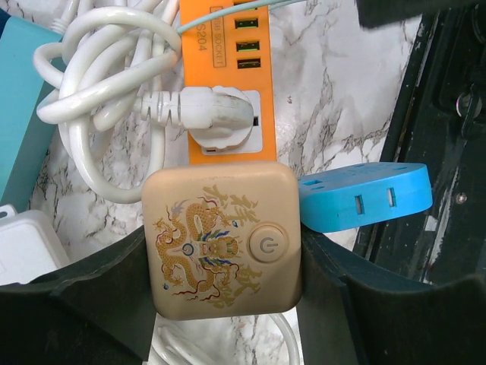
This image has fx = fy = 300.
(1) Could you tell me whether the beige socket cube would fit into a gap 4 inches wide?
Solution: yes
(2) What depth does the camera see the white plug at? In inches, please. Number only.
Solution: 5.3
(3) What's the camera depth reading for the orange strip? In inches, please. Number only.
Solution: 6.3
